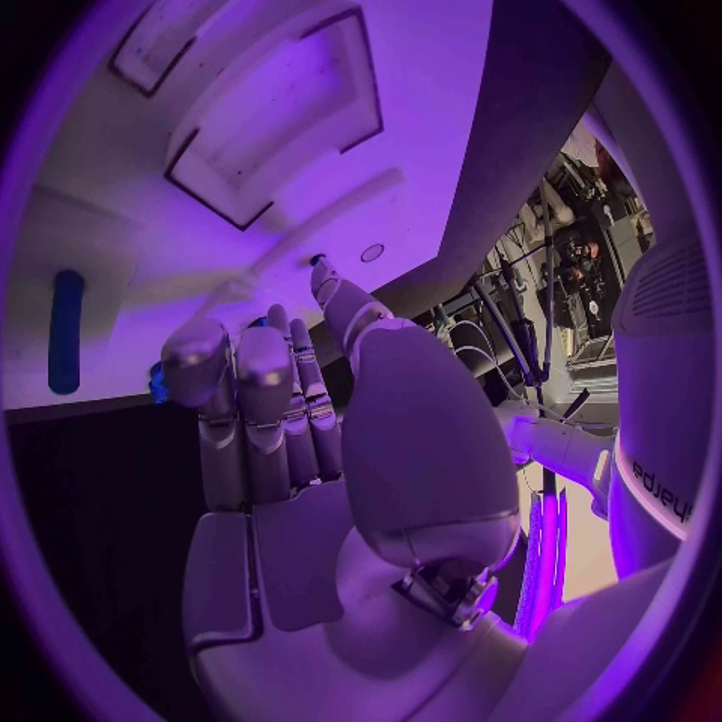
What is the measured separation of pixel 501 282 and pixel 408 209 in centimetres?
75.0

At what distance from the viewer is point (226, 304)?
140 millimetres

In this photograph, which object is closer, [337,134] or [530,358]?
[337,134]

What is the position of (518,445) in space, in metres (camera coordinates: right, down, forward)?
(0.379, 0.162, 0.367)

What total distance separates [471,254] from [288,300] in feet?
1.07

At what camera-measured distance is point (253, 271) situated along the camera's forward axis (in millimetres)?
128

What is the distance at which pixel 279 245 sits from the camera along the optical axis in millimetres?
119

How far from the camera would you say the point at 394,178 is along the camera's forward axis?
0.353ft

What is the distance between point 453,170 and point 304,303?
168 mm

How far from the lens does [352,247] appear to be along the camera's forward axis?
152 mm

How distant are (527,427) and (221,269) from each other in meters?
0.57

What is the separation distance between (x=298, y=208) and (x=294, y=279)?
61 millimetres

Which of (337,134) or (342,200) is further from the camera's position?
(342,200)

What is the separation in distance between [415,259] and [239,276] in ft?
0.67

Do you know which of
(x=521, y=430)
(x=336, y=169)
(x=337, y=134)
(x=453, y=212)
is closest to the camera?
(x=337, y=134)

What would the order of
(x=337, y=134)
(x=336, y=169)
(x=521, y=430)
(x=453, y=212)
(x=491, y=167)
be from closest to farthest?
(x=337, y=134)
(x=336, y=169)
(x=491, y=167)
(x=453, y=212)
(x=521, y=430)

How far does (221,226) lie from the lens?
85mm

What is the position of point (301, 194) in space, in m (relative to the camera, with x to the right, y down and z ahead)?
(-0.029, -0.071, 0.093)

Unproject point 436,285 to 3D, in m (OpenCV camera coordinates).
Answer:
(0.173, -0.129, 0.402)

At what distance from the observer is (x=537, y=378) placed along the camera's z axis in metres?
0.52

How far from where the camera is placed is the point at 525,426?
1.182 feet

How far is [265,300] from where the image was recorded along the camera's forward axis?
16.4 centimetres

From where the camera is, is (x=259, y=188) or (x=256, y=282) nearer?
(x=259, y=188)
